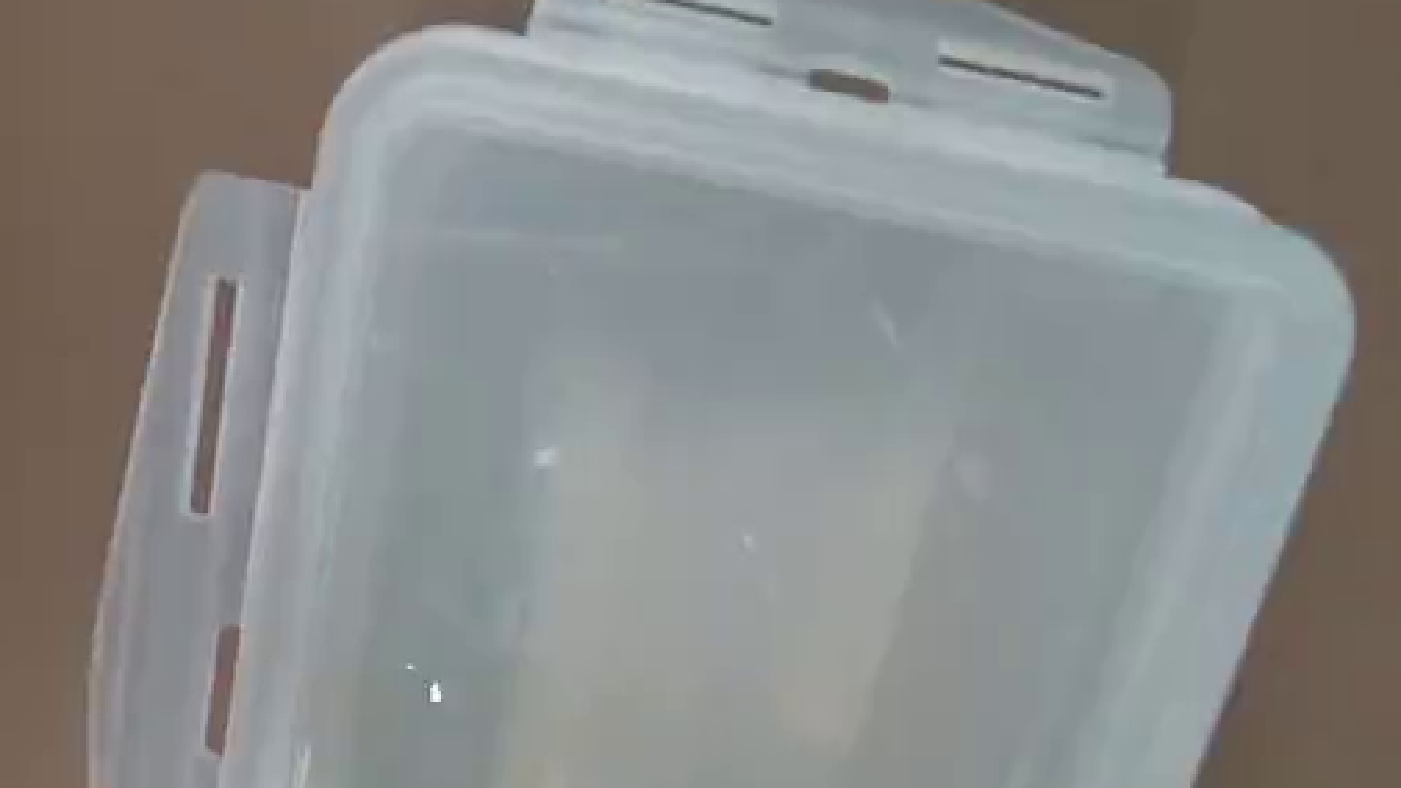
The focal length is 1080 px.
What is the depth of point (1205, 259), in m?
0.160
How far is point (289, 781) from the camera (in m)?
0.197
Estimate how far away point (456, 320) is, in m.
0.257
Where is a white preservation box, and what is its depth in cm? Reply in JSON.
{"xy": [742, 523], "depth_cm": 28.6}
